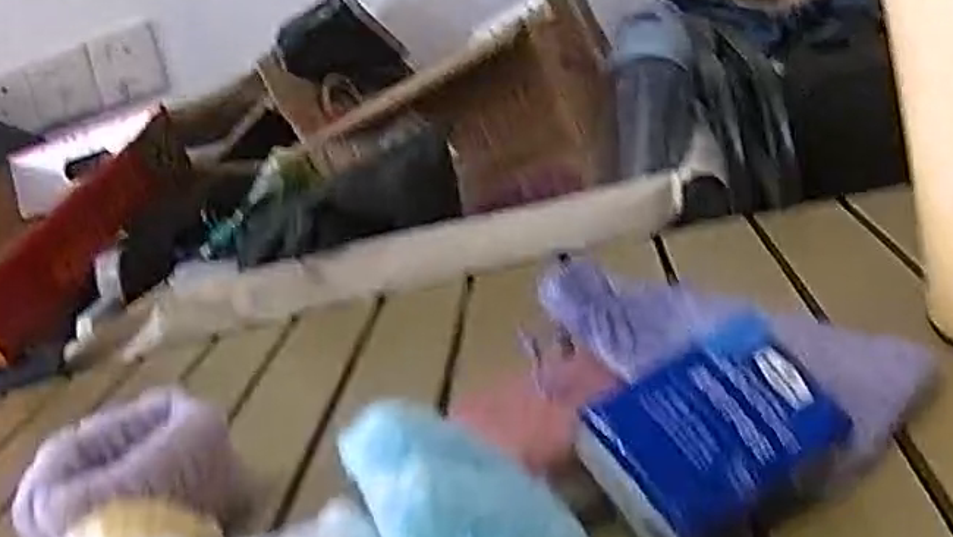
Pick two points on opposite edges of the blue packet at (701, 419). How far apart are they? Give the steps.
True span ≈ 5.5 cm
Edge pixels: (666, 361), (756, 509)
Apparent span = sqrt((756 - 666)^2 + (509 - 361)^2) = 173 px
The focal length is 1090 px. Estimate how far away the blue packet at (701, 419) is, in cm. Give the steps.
Distance from the camera = focal length * true span / apparent span = 1090 * 5.5 / 173 = 34.7 cm
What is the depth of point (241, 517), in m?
0.458
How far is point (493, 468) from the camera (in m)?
0.296
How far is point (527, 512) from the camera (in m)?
0.290
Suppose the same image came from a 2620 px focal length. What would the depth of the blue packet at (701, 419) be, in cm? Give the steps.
Distance from the camera = focal length * true span / apparent span = 2620 * 5.5 / 173 = 83.3 cm
